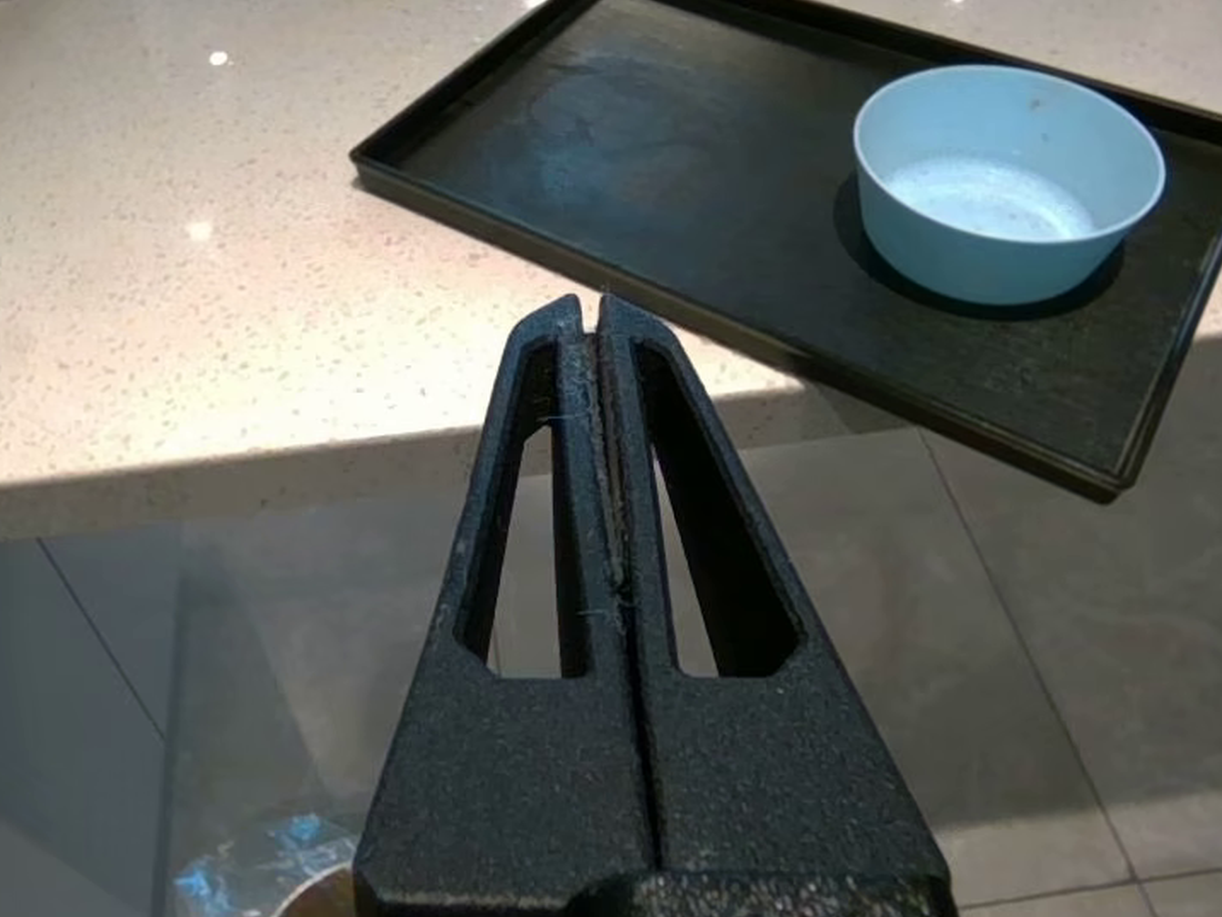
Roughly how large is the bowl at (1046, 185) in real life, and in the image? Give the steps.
True size ≈ 12.0 cm
Edge pixels: (861, 185), (1164, 185)
Size in pixels = 1164 - 861 = 303 px
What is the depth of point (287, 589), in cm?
132.8
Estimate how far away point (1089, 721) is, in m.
1.196
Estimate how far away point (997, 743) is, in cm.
118.4
